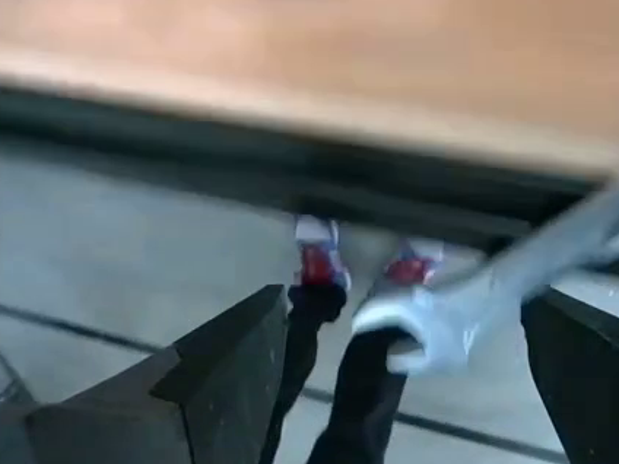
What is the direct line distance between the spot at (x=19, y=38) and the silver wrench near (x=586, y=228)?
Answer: The distance is about 0.111 meters.
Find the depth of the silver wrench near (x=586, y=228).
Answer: 0.078 meters.
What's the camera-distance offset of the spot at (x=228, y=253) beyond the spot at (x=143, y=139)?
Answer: About 1.230 meters.
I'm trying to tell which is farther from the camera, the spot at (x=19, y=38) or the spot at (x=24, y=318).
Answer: The spot at (x=24, y=318) is deeper.
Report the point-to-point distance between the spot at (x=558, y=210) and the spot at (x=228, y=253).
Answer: roughly 1.280 meters
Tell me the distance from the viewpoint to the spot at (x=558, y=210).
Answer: Maybe 0.080 meters.
